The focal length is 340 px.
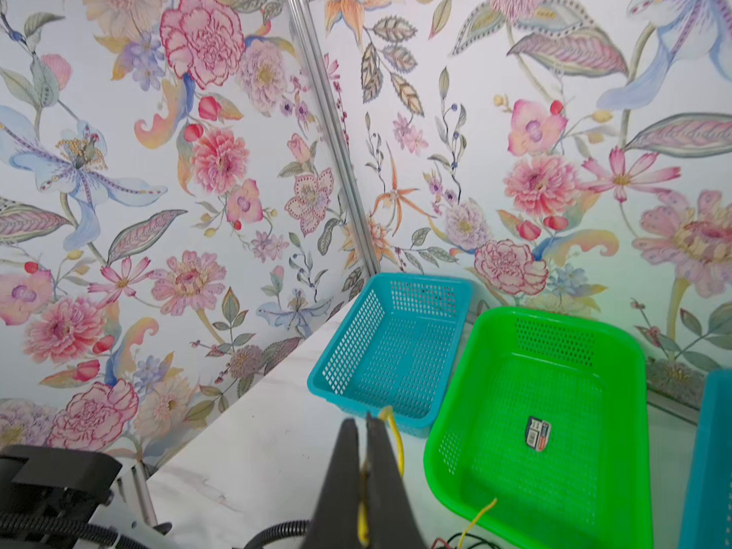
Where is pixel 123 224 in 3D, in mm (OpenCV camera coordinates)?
(-459, -89, 627)

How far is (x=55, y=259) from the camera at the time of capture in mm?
575

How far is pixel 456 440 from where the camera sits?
1.882ft

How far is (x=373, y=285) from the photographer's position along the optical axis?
2.835ft

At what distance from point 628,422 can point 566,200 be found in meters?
0.318

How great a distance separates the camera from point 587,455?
55.1cm

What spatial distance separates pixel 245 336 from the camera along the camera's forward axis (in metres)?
0.870

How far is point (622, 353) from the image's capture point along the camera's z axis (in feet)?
1.911

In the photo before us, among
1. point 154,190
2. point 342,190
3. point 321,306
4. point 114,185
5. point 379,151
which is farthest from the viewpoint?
point 321,306

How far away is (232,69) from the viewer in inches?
26.37

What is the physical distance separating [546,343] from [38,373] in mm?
945

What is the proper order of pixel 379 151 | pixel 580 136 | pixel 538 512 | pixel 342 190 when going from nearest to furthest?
pixel 580 136
pixel 538 512
pixel 379 151
pixel 342 190

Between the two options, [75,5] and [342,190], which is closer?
[75,5]

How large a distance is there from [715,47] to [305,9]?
0.697 metres

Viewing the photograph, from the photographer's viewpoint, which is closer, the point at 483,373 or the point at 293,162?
the point at 483,373

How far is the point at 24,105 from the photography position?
1.624ft

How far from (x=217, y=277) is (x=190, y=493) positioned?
1.335 feet

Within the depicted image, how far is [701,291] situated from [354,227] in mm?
744

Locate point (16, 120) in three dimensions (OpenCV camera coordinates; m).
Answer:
(-0.536, -0.220, 0.494)

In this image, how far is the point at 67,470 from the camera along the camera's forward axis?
0.284 meters

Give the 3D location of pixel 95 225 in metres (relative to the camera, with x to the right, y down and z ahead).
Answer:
(-0.490, -0.084, 0.598)

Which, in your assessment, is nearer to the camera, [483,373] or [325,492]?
[325,492]

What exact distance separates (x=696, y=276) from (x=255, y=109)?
32.45 inches
